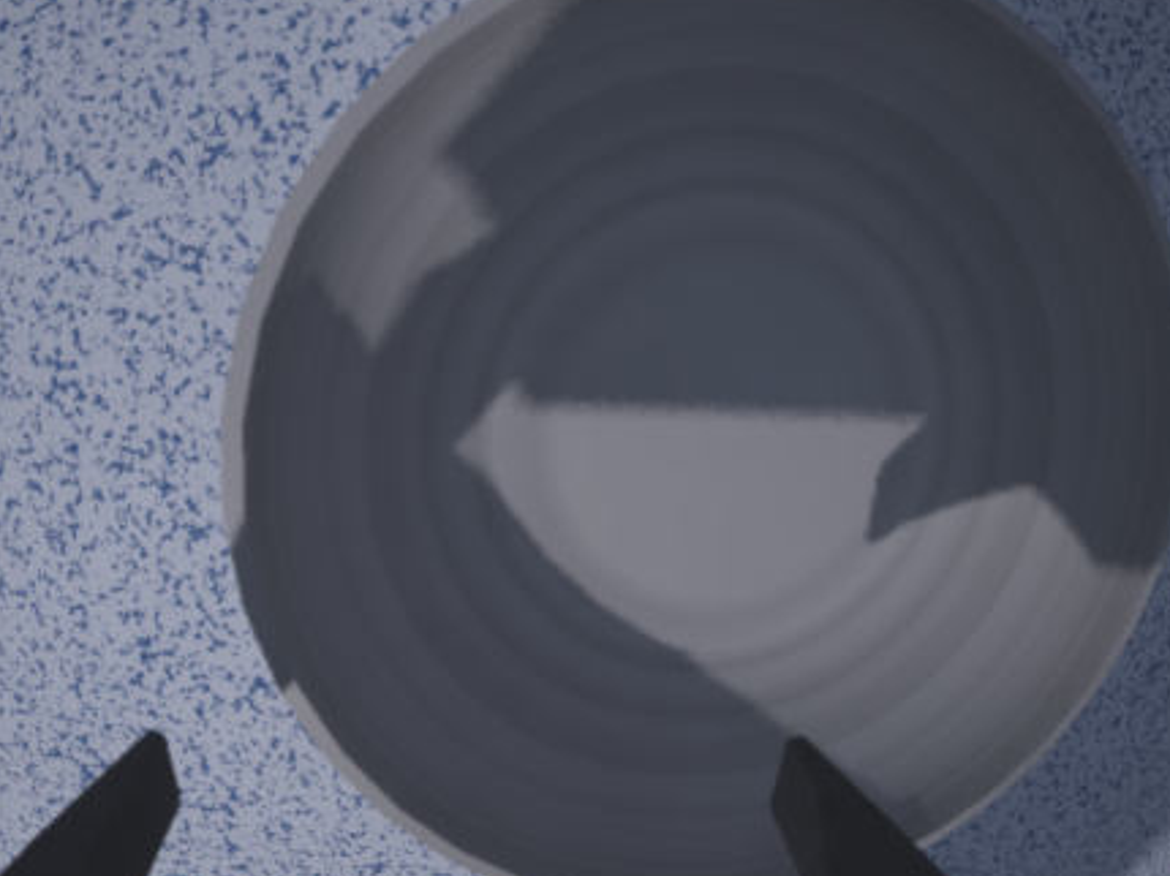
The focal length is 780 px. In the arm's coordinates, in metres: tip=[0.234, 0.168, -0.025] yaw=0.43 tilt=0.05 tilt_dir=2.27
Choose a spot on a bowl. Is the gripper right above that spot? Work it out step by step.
Bowl: at (703, 412)
Going straight down, the gripper lands at: (478, 688)
Offset right in the picture: about 0.039 m
Offset up in the picture: about 0.047 m
Picture right, in the arm's axes = (cos(yaw), sin(yaw)) = (cos(0.43), sin(0.43)) = (0.909, 0.417)
Picture up, in the arm's axes = (-sin(yaw), cos(yaw)) = (-0.417, 0.909)
Move = offset right * picture right + offset up * picture up = 0.039 * (0.909, 0.417) + 0.047 * (-0.417, 0.909) = (0.016, 0.059) m
Target = tip + move = (0.234, 0.168) + (0.016, 0.059) = (0.250, 0.227) m
Length of the move = sqrt(0.016^2 + 0.059^2) = 0.061 m
Lined up (within 0.02 m)? 0.061 >= 0.02, so no
